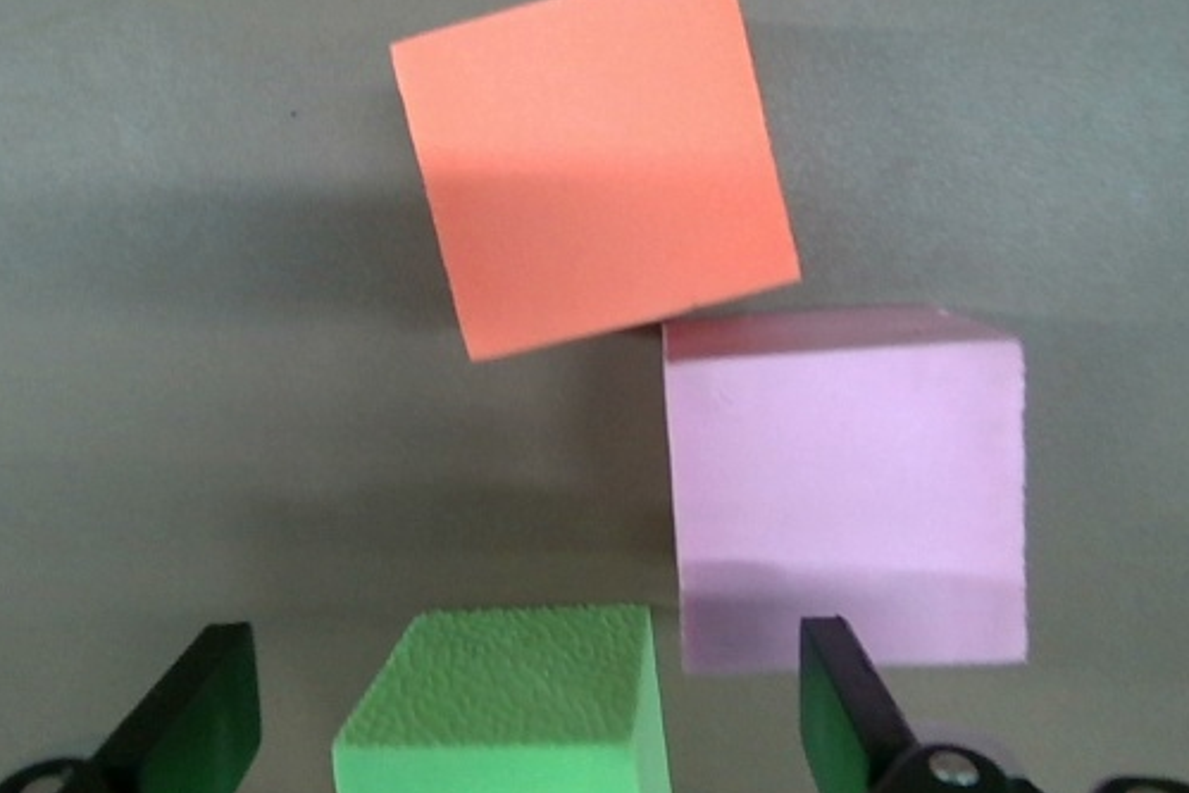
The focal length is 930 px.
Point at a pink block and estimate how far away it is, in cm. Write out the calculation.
Position in the image: (849, 441)
Edge pixels: (676, 493), (1024, 482)
Span in the image = sqrt((1024 - 676)^2 + (493 - 482)^2) = 348 px
True span: about 6.1 cm
Depth = focal length * true span / span in the image = 930 * 6.1 / 348 = 16.3 cm
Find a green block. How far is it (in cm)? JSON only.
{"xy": [503, 744], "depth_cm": 17.6}
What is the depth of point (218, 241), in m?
0.233
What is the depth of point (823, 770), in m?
0.133
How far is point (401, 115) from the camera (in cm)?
22.4
